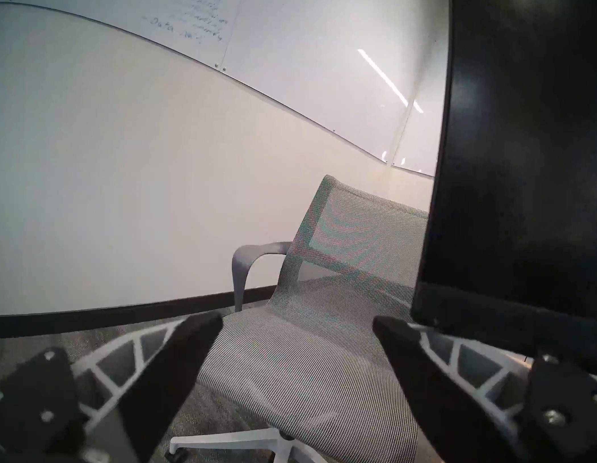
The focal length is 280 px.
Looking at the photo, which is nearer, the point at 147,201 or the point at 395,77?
the point at 147,201

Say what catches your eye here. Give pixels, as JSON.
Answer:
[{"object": "grey mesh chair", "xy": [319, 316]}]

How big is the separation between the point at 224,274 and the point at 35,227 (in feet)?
3.17

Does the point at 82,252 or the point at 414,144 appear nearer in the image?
the point at 82,252

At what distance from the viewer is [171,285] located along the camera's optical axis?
1.40 metres

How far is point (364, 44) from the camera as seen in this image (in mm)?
1710

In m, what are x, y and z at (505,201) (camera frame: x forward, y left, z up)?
(0.087, -0.071, 0.011)

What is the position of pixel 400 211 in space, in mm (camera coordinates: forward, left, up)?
(876, -330, 67)

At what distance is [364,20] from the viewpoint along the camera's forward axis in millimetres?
1630

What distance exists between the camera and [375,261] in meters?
0.87

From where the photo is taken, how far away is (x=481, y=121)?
0.305 feet

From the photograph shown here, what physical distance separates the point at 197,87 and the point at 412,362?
132.7 centimetres

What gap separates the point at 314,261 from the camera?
0.94 meters

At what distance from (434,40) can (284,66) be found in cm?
183.4

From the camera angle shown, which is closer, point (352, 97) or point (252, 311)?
point (252, 311)

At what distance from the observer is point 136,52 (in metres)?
0.92

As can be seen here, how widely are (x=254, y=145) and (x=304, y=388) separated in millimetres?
1202

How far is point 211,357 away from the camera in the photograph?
57.4cm
